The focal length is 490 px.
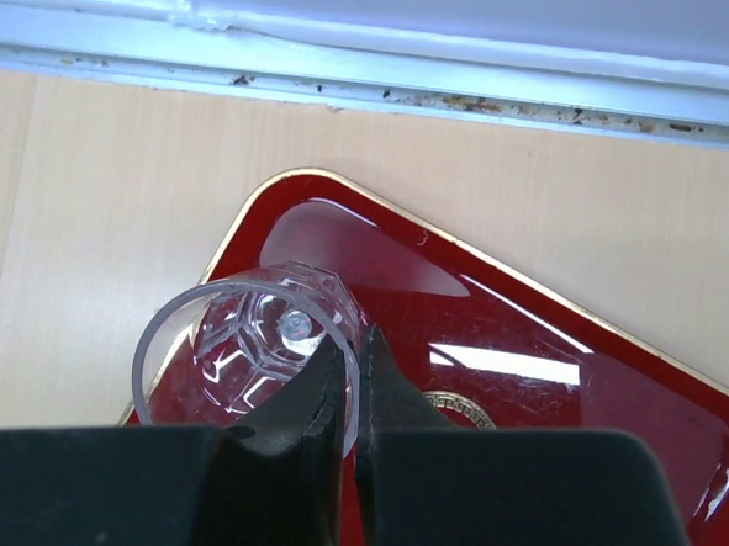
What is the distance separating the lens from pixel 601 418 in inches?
7.88

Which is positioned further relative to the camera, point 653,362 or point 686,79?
point 686,79

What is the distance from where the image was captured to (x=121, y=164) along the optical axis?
22.3cm

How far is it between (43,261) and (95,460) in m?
0.227

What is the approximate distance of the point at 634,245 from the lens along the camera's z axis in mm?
209

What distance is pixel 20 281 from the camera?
0.721 ft

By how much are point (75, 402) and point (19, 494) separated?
214 mm

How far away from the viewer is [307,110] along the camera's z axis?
22.1 centimetres

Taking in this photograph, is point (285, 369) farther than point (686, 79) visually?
No

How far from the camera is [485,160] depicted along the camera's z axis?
8.50 inches

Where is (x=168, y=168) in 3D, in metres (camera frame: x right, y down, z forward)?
(-0.089, -0.047, 0.221)

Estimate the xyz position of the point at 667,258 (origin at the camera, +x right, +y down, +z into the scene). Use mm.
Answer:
(132, -6, 208)

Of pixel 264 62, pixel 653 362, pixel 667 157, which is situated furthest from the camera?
pixel 264 62

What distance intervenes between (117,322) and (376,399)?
169 millimetres

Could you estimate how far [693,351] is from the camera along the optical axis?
20.3cm

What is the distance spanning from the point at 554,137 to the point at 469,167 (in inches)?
1.60

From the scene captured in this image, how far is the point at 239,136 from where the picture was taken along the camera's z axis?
221 mm

